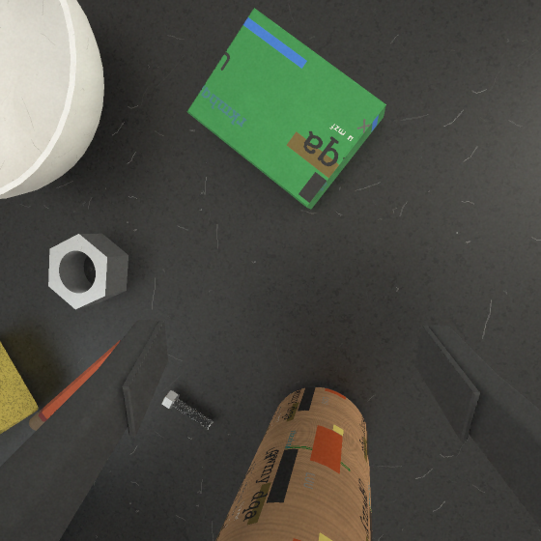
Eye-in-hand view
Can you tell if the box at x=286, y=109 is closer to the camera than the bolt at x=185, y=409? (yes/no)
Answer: Yes.
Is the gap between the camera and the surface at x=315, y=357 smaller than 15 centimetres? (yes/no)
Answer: No.
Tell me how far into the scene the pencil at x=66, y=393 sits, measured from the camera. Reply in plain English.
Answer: Measured from the camera, the pencil at x=66, y=393 is 24.0 centimetres away.
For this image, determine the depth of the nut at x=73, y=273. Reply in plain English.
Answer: As far as I can tell, the nut at x=73, y=273 is 23.0 centimetres from the camera.
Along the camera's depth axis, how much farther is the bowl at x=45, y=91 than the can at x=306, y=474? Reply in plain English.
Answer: The additional distance from the camera to the bowl at x=45, y=91, beyond the can at x=306, y=474, is 9.5 centimetres.
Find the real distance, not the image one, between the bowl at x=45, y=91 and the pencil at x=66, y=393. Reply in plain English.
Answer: The bowl at x=45, y=91 and the pencil at x=66, y=393 sit about 18.8 centimetres from each other.
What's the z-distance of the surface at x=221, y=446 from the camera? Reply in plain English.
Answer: Relative to the camera, the surface at x=221, y=446 sits at a depth of 22.9 centimetres.
